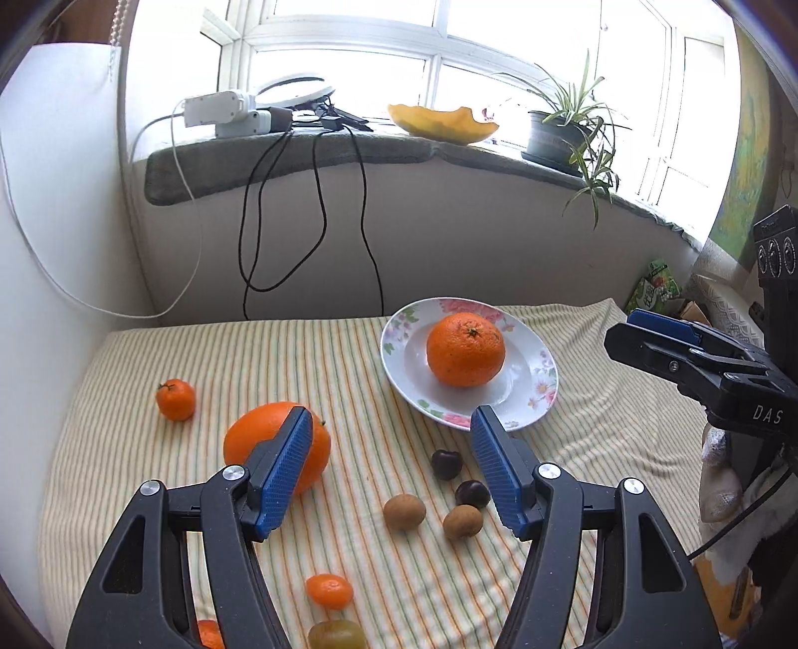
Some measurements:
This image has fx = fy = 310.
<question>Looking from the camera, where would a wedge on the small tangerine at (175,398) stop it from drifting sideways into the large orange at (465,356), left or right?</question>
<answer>Right</answer>
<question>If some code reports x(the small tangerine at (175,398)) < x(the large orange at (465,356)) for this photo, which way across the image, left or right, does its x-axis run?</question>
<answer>Right</answer>
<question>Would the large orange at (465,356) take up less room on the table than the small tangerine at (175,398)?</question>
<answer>No</answer>
